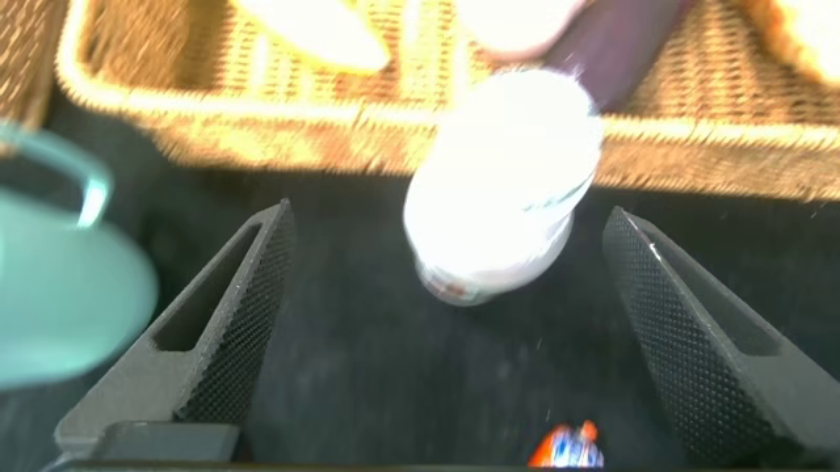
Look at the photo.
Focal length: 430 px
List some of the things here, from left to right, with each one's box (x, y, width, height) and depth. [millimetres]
- light green mug: [0, 122, 158, 267]; 170 mm
- wicker basket: [58, 0, 782, 198]; 224 mm
- white plastic bottle: [404, 69, 198, 236]; 86 mm
- purple eggplant: [545, 0, 152, 113]; 184 mm

